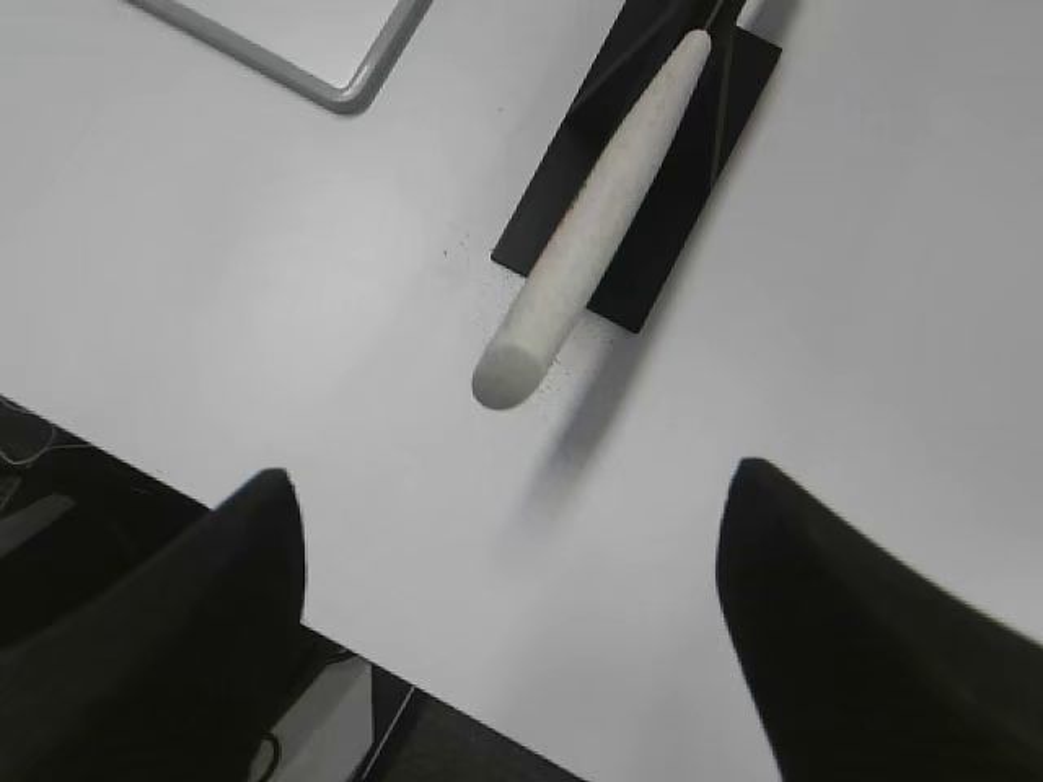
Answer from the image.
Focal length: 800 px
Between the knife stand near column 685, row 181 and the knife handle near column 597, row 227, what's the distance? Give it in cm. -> 16.5 cm
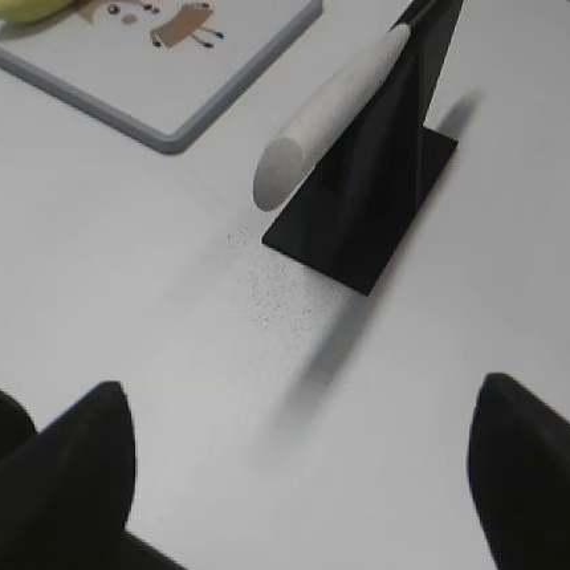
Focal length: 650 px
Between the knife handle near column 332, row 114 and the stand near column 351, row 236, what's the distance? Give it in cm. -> 15.0 cm
